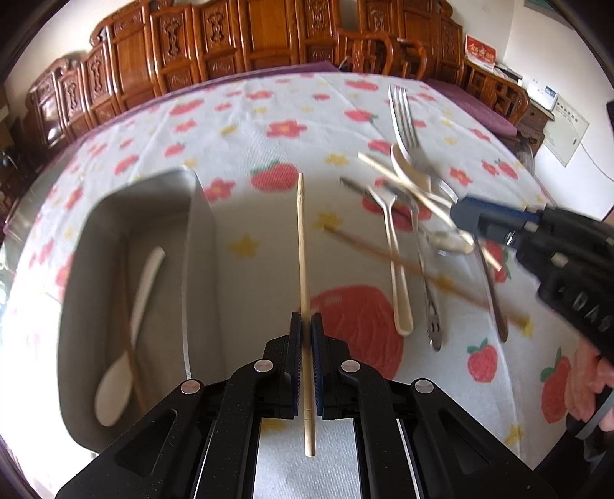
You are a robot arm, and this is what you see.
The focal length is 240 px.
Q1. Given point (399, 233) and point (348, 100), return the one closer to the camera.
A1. point (399, 233)

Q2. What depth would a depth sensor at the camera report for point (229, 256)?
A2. roughly 18.4 cm

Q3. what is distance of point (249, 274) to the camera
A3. roughly 17.6 cm

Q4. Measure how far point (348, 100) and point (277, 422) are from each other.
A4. roughly 46.0 cm

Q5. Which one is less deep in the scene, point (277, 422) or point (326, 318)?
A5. point (277, 422)

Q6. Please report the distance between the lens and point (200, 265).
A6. roughly 13.9 cm

